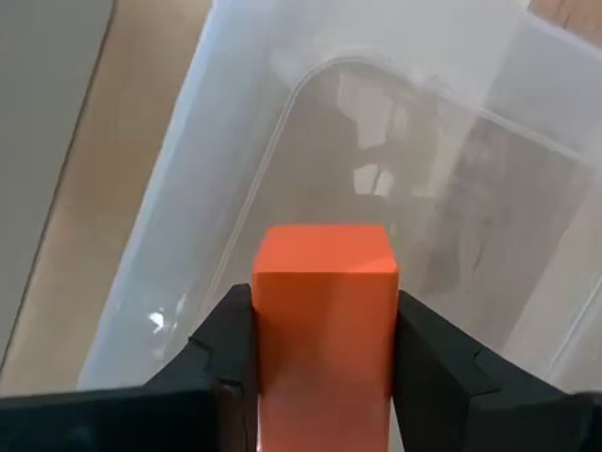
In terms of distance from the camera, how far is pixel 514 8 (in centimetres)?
13.6

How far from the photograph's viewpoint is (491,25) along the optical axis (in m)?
0.137

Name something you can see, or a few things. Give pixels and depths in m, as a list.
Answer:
- red-orange block (322, 309): 0.086 m

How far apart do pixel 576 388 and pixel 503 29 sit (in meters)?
0.127

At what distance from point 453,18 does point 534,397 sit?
117 mm

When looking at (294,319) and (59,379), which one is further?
(59,379)

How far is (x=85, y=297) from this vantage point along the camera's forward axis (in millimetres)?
149

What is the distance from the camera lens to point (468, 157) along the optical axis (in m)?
0.143

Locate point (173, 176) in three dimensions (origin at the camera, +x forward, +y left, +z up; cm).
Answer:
(14.2, 4.1, 1.6)

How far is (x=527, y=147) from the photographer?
14.3 centimetres

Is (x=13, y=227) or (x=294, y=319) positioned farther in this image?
(x=13, y=227)

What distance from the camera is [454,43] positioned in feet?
0.451

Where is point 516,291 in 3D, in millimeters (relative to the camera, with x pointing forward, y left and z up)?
(152, -74, -23)

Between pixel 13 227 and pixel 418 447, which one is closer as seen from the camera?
pixel 418 447

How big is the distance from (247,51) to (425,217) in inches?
3.03

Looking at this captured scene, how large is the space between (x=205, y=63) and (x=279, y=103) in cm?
2.5

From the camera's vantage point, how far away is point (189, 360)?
0.229ft

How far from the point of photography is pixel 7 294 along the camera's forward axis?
146mm
